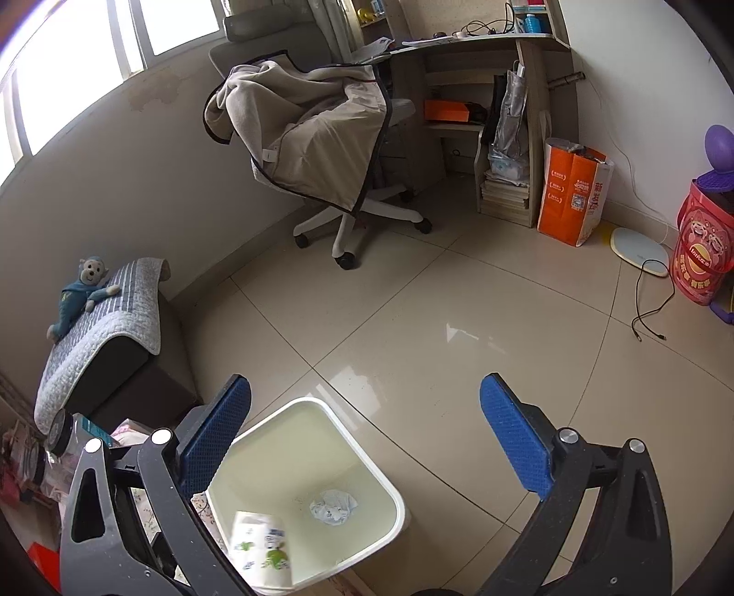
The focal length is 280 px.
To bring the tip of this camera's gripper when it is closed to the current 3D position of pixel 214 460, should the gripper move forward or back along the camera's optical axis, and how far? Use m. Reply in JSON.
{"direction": "back", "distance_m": 0.057}

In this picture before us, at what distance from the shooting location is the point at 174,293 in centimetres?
104.6

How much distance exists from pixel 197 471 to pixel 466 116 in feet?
4.292

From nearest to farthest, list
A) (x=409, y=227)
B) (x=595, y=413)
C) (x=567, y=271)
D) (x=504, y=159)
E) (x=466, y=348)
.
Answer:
(x=595, y=413), (x=466, y=348), (x=567, y=271), (x=504, y=159), (x=409, y=227)

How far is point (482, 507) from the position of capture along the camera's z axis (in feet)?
1.257

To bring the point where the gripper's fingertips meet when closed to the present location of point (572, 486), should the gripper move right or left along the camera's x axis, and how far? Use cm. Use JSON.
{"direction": "right", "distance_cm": 4.9}

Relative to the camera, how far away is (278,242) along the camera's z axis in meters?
1.285

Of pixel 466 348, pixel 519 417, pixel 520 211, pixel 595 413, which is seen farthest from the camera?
pixel 520 211

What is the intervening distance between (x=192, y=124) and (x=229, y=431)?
1.239 m

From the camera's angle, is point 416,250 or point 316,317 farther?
point 416,250

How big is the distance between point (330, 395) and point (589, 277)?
829 mm

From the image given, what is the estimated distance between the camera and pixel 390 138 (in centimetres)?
114.8

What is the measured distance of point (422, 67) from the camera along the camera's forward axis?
0.978m

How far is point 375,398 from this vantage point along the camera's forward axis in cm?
62.0

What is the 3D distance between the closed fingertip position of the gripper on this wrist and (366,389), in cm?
54.2

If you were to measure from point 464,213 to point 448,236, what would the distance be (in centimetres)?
17.7

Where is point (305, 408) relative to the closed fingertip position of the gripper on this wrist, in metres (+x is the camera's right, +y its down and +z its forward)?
(-0.084, 0.109, 0.225)

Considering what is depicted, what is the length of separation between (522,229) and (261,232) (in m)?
1.118

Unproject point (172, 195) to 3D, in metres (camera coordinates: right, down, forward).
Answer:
(-0.791, -0.422, 0.892)

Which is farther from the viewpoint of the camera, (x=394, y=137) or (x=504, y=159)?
(x=394, y=137)

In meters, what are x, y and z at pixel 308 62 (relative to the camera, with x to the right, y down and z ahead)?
(-0.244, -0.975, 0.836)

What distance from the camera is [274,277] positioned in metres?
1.080

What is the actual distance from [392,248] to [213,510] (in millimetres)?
938

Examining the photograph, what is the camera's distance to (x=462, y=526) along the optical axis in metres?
0.369

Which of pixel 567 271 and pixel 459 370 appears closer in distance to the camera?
pixel 459 370

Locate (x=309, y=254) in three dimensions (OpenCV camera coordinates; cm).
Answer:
(-23.4, -18.6, 112.7)

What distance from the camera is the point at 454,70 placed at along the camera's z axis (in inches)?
35.11
